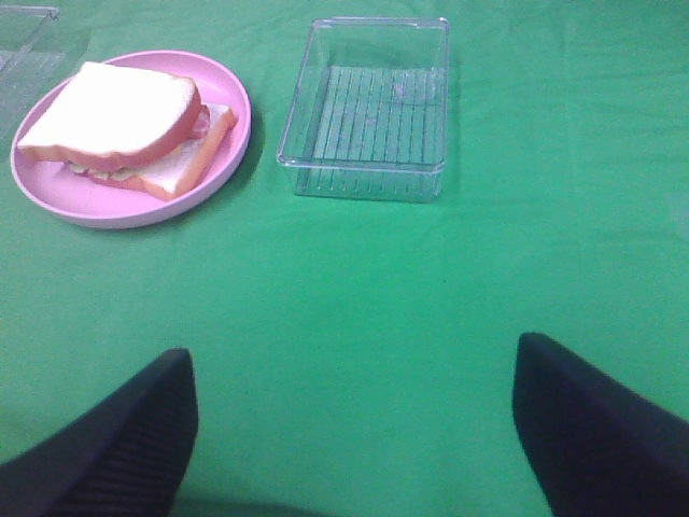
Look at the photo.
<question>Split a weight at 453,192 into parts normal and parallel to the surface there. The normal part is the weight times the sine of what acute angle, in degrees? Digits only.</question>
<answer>90</answer>
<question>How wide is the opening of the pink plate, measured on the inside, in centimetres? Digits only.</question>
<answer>19.8</answer>
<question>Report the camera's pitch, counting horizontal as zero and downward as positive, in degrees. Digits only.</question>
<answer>56</answer>
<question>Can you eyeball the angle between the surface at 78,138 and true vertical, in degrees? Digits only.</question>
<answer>89</answer>
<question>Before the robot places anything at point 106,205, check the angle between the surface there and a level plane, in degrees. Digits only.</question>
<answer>5</answer>
